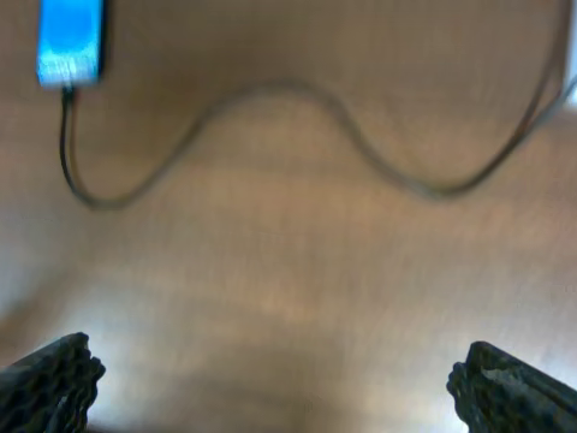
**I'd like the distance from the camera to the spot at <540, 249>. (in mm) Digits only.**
312

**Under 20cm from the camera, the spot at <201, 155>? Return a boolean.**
False

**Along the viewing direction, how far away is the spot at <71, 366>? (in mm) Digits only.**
85

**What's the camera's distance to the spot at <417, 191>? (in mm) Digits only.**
332

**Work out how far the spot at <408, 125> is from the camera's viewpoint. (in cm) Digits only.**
33.9

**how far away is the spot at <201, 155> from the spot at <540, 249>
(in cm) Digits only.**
30.1

